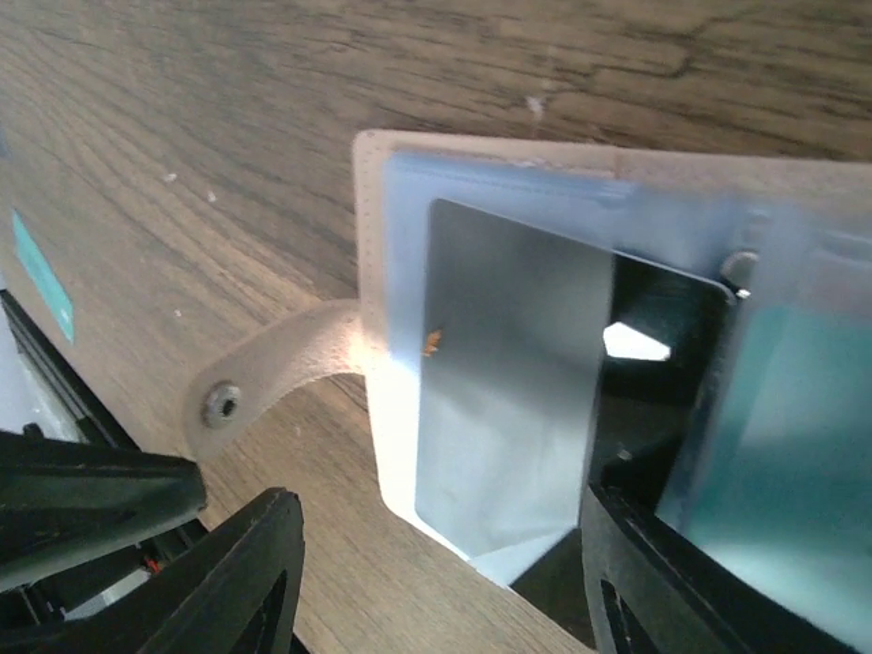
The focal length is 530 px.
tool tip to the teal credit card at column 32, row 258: 16.1 in.
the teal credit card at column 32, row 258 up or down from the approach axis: Down.
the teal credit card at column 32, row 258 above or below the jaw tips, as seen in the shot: Above.
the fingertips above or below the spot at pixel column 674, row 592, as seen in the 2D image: Above.
